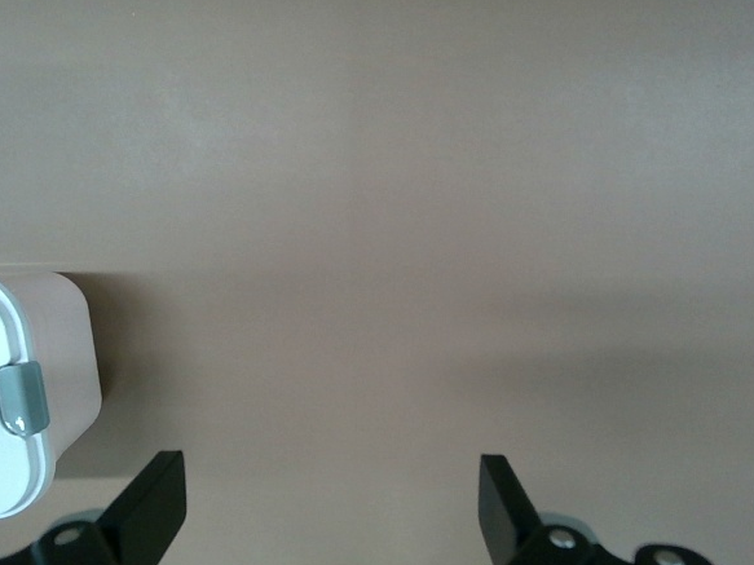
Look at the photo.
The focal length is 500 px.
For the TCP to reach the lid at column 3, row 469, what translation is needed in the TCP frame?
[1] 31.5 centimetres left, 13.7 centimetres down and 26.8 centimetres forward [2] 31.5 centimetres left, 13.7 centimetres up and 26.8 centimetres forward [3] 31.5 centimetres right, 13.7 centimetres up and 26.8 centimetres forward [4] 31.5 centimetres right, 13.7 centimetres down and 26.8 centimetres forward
[1]
